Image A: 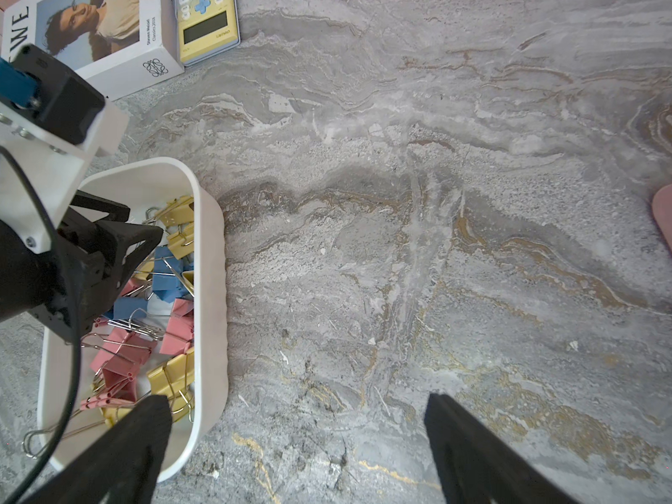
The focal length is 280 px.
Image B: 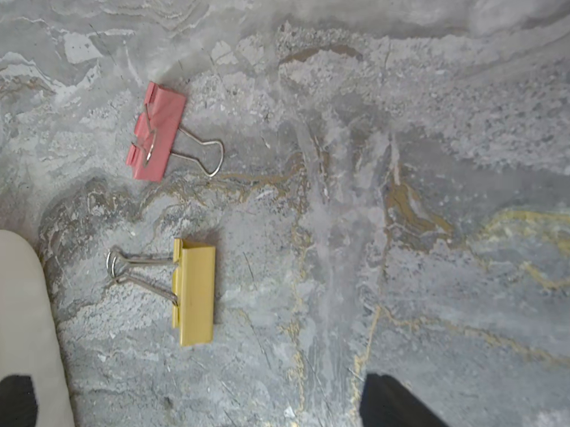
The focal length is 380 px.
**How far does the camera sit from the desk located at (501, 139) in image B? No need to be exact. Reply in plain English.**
In camera coordinates, the desk located at (501, 139) in image B has a depth of 18 cm.

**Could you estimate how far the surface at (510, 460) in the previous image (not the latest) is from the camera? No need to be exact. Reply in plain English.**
From the lens, the surface at (510, 460) in the previous image (not the latest) is about 7 cm away.

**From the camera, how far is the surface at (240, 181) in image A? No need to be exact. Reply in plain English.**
The surface at (240, 181) in image A appears at a camera distance of 30 cm.

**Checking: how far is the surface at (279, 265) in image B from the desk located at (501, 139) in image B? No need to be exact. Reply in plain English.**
The Euclidean distance from the surface at (279, 265) in image B to the desk located at (501, 139) in image B measures 11 cm.

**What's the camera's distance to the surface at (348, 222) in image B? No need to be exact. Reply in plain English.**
The surface at (348, 222) in image B appears at a camera distance of 20 cm.

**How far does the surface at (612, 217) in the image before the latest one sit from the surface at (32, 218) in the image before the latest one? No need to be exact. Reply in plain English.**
From the surface at (32, 218) in the image before the latest one to the surface at (612, 217) in the image before the latest one it is 40 cm.

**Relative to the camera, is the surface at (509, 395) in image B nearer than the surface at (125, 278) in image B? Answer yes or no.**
Yes.

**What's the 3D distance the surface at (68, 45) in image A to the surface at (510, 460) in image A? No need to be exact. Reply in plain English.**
The segment joining the surface at (68, 45) in image A and the surface at (510, 460) in image A has a length of 55 cm.

